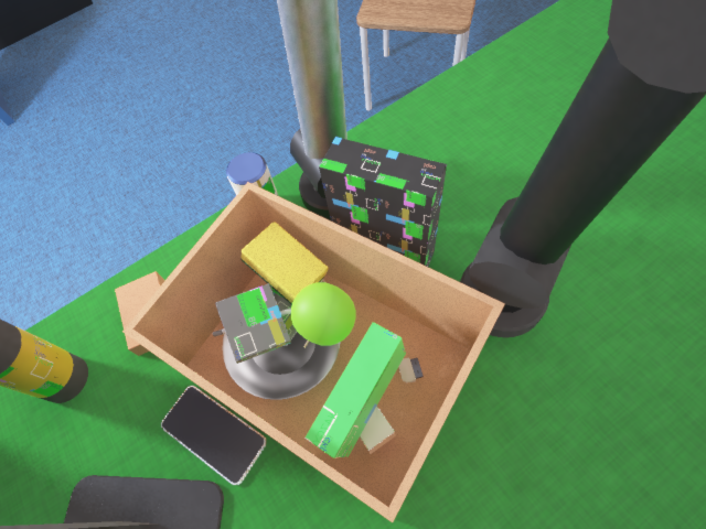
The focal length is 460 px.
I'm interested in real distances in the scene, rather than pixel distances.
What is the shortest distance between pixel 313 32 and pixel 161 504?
63.2 centimetres

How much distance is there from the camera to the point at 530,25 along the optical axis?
1004mm

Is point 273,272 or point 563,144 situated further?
point 273,272

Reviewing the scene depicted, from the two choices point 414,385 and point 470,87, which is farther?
point 470,87

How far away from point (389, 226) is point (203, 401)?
37.5cm

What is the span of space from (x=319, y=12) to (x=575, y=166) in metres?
0.320

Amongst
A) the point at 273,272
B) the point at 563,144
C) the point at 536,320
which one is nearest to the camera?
the point at 563,144

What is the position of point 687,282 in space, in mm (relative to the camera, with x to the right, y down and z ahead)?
(493, 27, 709)

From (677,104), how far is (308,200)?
562 mm

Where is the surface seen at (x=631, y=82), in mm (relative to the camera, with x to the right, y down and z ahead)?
(183, -120, 314)

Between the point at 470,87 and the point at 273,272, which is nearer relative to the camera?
the point at 273,272

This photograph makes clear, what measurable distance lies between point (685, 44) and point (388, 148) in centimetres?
63.4

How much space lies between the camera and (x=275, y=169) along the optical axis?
2094 mm

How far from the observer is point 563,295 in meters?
0.715

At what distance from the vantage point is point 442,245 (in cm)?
77.2

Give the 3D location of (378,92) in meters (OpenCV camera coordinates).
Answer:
(0.124, -0.843, 2.266)

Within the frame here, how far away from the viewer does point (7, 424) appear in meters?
0.687

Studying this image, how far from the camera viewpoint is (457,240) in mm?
774

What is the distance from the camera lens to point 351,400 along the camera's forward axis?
1.729ft

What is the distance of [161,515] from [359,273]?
423 millimetres

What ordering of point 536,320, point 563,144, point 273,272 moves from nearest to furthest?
1. point 563,144
2. point 273,272
3. point 536,320

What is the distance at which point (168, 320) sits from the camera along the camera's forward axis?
0.614 metres

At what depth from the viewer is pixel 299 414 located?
65.9 cm
